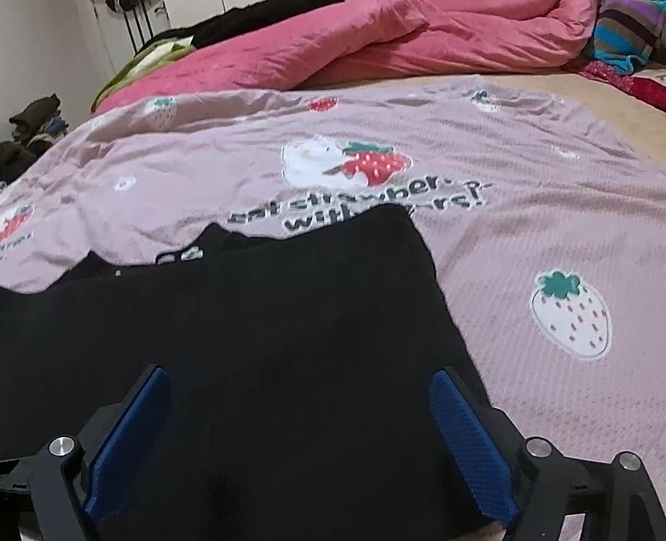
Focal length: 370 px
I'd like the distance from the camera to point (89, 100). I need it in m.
2.379 metres

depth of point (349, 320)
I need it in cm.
21.1 centimetres

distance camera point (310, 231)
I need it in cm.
28.2 centimetres

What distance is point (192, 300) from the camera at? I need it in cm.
24.4 centimetres

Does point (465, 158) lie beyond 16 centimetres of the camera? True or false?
true

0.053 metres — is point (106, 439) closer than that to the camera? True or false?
false

